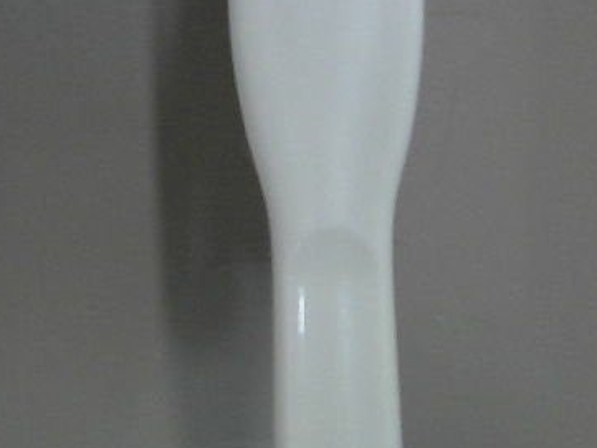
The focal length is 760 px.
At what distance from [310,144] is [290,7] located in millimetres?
26

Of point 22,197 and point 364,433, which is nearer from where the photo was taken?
point 364,433

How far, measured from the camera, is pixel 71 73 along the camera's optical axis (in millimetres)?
271

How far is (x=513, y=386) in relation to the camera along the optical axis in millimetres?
307

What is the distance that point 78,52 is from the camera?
0.886 feet

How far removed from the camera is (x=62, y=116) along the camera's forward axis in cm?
27.2

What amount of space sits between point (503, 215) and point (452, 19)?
77mm

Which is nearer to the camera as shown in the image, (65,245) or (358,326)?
(358,326)

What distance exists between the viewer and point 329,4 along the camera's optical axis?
141mm

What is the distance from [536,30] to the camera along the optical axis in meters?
0.292

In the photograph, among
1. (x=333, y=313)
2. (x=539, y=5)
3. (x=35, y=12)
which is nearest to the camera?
(x=333, y=313)

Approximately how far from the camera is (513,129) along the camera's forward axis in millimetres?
294

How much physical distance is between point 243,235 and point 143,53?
7.6 centimetres

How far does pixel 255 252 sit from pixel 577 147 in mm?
131

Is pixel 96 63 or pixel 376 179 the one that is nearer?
pixel 376 179

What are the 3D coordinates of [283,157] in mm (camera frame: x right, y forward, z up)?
(-3, 144, 12)

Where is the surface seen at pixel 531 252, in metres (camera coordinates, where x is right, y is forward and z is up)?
(0.091, 0.301, -0.011)

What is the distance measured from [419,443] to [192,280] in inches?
4.36

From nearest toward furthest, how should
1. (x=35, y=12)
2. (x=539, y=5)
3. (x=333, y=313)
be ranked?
(x=333, y=313) → (x=35, y=12) → (x=539, y=5)

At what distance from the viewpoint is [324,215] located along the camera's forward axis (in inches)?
5.62

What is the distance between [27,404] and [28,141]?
9.7 cm

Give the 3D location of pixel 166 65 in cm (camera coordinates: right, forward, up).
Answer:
(-4.8, 27.5, 5.8)

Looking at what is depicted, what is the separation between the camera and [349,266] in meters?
0.144
